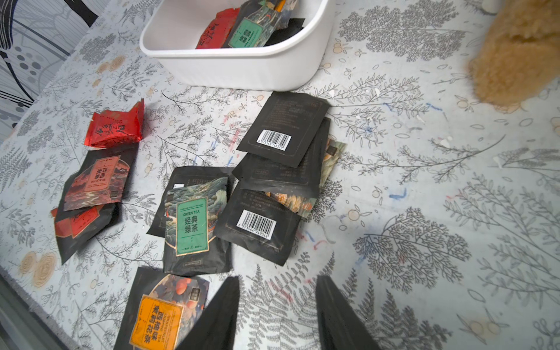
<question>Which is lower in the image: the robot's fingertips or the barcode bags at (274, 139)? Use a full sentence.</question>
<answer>In the image, the robot's fingertips appear lower than the barcode bags at (274, 139).</answer>
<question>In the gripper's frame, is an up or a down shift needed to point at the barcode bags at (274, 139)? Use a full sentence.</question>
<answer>In the gripper frame, the vertical direction toward the barcode bags at (274, 139) is up.</answer>
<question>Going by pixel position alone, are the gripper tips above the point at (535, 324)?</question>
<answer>Yes.</answer>
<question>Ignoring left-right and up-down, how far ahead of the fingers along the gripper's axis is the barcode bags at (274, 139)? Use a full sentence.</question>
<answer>The along-axis distance from the fingertips to the barcode bags at (274, 139) works out to 0.134 m.</answer>
